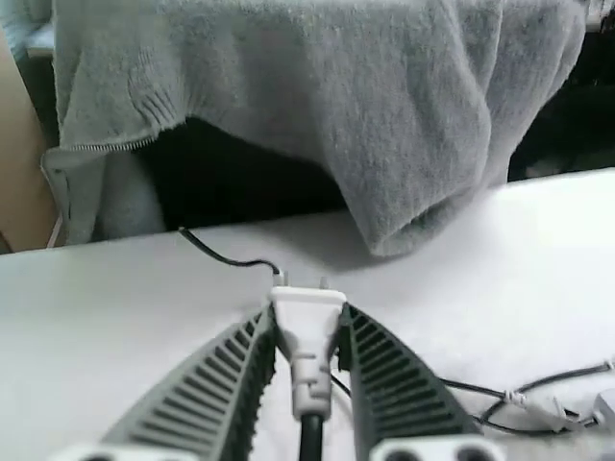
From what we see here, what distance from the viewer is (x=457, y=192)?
0.387 meters

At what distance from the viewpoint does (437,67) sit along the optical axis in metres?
0.322

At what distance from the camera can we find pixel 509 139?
396 mm

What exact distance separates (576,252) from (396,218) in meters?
0.183

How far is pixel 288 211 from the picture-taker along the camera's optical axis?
18.60 inches

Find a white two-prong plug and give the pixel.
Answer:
(303, 318)

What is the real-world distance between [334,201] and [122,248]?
0.220 m

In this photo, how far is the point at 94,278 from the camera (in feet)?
1.268

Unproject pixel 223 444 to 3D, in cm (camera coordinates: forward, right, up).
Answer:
(8.1, -1.4, -4.0)

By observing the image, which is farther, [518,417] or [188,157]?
[188,157]

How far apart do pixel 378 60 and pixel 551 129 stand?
96.4cm

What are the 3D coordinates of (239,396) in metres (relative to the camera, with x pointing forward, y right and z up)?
(0.094, -0.013, -0.036)

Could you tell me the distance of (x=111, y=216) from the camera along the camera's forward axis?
1.426 ft

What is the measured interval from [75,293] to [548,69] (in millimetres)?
439

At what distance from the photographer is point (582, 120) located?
1078mm

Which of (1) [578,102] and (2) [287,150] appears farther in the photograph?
(1) [578,102]

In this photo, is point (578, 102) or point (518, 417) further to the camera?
point (578, 102)

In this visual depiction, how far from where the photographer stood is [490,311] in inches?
14.09
